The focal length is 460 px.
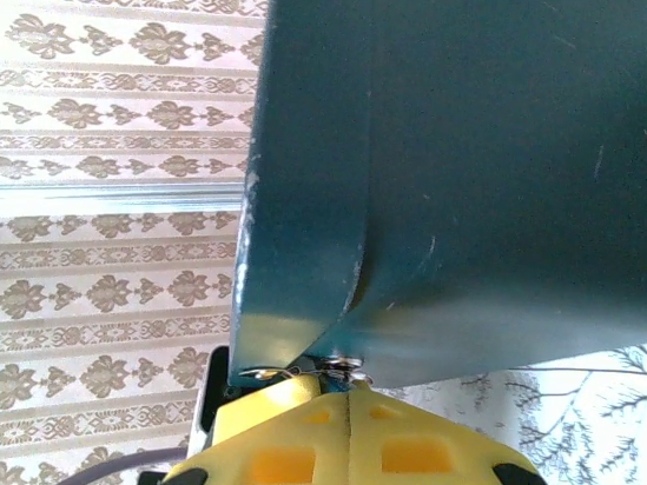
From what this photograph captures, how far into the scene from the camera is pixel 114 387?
0.766 meters

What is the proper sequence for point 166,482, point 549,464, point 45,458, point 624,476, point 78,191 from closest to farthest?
point 166,482 < point 624,476 < point 549,464 < point 45,458 < point 78,191

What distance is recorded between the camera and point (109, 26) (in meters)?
0.552

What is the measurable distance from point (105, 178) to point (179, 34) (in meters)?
0.373

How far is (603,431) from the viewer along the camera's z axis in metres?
0.119

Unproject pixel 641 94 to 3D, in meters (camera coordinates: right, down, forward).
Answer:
(0.062, -0.029, 0.085)

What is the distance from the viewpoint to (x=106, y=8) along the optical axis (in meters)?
0.530

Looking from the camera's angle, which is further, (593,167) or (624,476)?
(624,476)

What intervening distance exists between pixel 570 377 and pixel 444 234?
93mm

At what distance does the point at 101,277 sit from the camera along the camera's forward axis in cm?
83.2

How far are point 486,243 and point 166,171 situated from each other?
2.792ft

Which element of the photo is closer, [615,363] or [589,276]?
[589,276]

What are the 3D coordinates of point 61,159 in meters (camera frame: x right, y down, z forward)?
(-0.435, -0.138, 0.777)

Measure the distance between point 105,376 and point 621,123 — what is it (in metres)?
0.840

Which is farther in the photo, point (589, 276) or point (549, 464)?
point (549, 464)

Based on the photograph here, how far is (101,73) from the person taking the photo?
619 millimetres

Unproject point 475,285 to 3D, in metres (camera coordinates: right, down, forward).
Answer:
(0.023, 0.007, 0.069)

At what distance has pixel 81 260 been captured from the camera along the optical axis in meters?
0.837

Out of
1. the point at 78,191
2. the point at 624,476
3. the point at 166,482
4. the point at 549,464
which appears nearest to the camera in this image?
the point at 166,482

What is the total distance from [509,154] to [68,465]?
0.842 meters

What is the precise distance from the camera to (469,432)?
7.2cm

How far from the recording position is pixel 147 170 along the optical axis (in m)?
0.838

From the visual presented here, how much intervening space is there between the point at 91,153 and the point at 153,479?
0.726m
